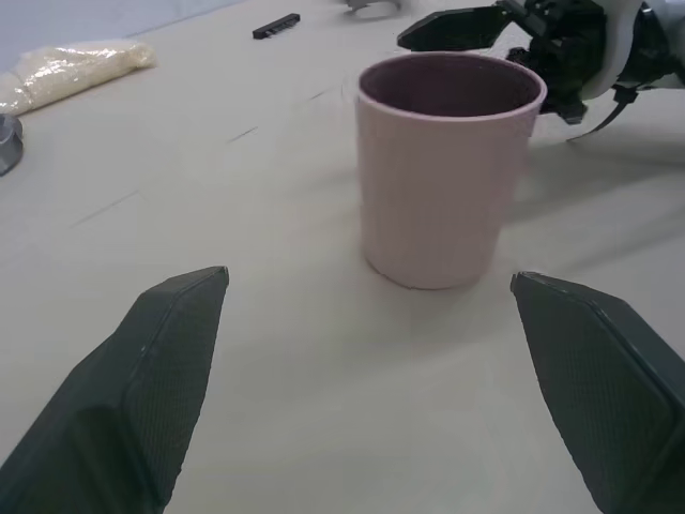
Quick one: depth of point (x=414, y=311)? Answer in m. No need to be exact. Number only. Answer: 0.21
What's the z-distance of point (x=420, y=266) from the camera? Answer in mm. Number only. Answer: 208
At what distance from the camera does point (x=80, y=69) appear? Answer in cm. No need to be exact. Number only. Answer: 46
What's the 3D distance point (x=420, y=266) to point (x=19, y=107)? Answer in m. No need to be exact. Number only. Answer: 0.45
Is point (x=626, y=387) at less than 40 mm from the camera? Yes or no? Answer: no
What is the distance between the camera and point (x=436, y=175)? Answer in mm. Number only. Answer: 175
